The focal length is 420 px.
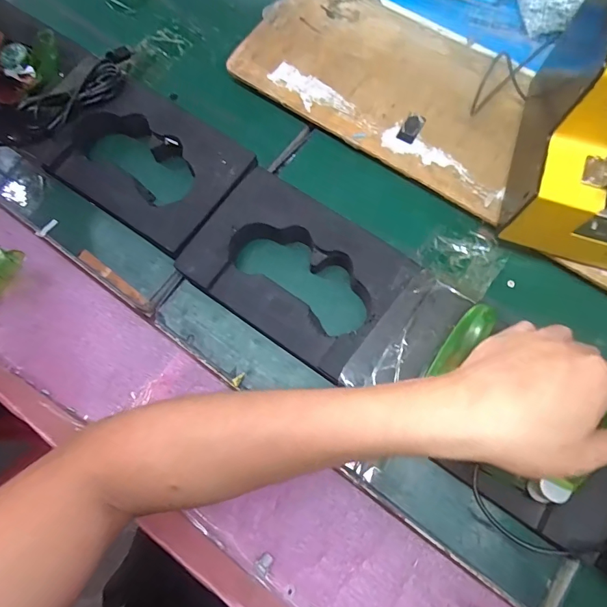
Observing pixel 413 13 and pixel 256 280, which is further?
pixel 413 13

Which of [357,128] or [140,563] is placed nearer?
[357,128]

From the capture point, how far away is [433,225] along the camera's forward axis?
1.360ft

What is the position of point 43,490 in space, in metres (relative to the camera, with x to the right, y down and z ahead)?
(-0.154, 0.111, 0.251)

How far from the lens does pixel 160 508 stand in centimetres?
27.4

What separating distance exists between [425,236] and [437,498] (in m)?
0.234

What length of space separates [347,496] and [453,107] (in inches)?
16.49

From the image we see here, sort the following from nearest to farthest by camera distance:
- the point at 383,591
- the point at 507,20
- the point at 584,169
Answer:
the point at 584,169 < the point at 383,591 < the point at 507,20

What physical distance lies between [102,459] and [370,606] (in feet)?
0.994

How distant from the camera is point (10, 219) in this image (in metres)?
0.496

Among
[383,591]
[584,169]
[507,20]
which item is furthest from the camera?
[507,20]

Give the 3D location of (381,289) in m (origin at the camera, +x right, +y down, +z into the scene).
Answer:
(0.067, -0.012, 0.363)

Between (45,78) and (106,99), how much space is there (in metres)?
0.063

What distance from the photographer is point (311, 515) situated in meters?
0.428

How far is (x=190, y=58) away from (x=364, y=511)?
0.532 m

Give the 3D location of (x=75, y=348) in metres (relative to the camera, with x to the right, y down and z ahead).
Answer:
(-0.262, 0.051, 0.485)

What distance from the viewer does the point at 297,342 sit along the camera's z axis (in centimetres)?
35.6

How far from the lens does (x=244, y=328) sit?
1.265 ft

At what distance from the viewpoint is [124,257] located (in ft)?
1.340

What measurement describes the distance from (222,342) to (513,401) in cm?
23.9

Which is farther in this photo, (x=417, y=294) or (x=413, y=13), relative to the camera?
(x=413, y=13)

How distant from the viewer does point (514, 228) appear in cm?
37.9

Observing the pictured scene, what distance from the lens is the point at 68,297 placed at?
483 mm
